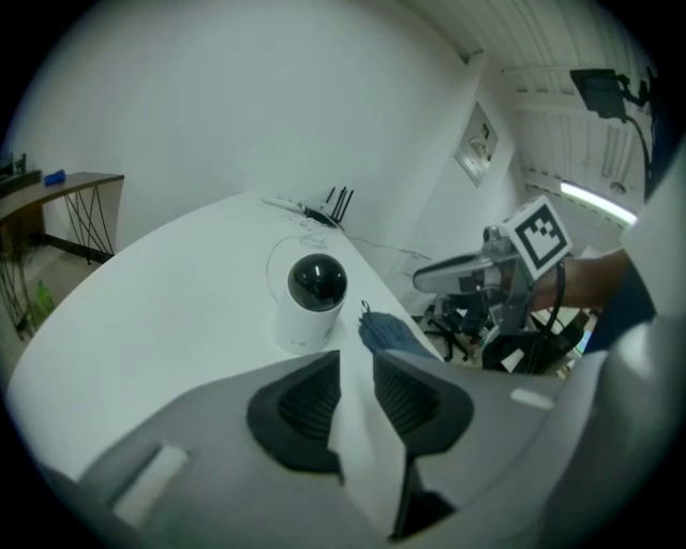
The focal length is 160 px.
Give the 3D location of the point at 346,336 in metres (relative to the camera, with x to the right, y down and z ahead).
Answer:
(-0.004, 0.096, 0.234)

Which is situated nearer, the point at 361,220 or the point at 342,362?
the point at 342,362

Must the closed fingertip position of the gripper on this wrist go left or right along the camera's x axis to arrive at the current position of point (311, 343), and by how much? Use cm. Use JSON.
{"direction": "left", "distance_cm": 5.1}

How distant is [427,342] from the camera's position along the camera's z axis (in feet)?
0.953

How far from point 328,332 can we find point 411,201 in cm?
117.6

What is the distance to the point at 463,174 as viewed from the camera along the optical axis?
0.974 meters

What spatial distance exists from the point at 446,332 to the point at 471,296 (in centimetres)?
186.0

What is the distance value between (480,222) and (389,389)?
6.161 feet

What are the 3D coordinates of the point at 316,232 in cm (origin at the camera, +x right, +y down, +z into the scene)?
(-13.7, -17.1, 65.9)

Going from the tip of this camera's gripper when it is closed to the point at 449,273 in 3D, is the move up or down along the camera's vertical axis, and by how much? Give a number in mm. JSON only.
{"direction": "up", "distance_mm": 52}

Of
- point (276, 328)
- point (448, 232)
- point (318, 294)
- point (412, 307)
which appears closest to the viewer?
point (318, 294)

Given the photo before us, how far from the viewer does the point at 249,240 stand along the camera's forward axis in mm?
362

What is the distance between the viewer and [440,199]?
40.97 inches

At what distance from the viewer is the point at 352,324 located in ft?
0.865

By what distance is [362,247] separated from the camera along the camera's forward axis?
1166mm

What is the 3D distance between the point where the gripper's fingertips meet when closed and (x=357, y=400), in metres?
0.096

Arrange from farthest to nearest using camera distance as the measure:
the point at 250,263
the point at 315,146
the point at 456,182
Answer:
the point at 456,182
the point at 315,146
the point at 250,263

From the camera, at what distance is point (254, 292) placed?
232 millimetres

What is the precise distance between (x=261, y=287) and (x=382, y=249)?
105.4 cm

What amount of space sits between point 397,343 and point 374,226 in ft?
3.428

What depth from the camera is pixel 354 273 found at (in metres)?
0.451

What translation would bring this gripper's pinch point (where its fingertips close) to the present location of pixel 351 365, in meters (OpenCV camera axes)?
(-0.006, 0.065, 0.080)

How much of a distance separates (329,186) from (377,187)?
1.079 ft

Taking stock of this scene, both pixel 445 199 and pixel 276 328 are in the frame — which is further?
pixel 445 199

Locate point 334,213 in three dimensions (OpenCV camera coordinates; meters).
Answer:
(-0.078, -0.321, 0.848)

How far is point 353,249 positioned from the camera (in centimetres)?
65.9

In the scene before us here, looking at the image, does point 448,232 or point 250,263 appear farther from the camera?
point 448,232
